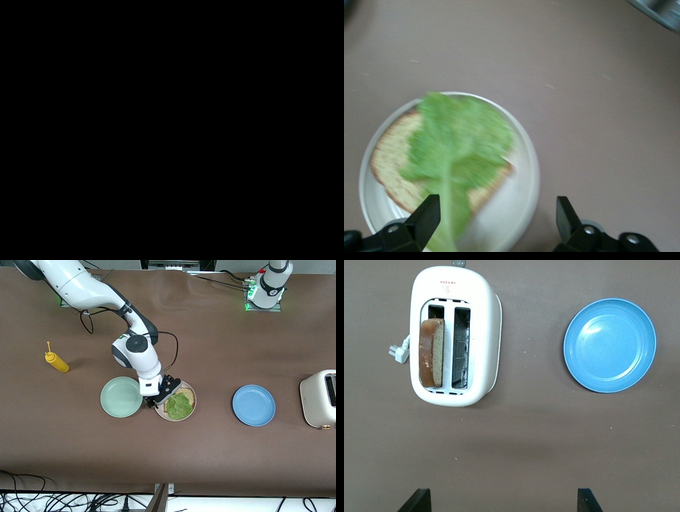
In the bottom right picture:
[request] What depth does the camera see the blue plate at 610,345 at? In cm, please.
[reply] It's about 54.4 cm away.
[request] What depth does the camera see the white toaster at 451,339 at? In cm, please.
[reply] It's about 39.8 cm away.
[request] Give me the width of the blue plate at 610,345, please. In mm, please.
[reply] roughly 199 mm
